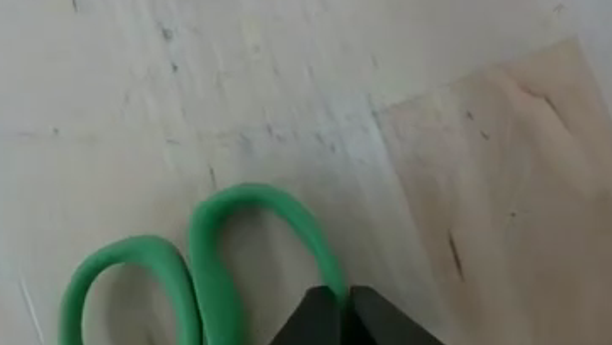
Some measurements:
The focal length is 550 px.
Distance between the surface at x=352, y=295 and the surface at x=415, y=219 please
Answer: About 1.9 centimeters
How far away does the surface at x=323, y=219 sit from the point where this was shot?
Answer: About 10.5 centimeters
Estimate how far from the lens the surface at x=352, y=295 is.
Answer: About 9.9 centimeters
Between the surface at x=477, y=7 and the surface at x=68, y=268, what's the distance?
Answer: About 9.4 centimeters
Tell me the distance from the viewpoint to the surface at x=415, y=219.
Answer: About 10.4 centimeters
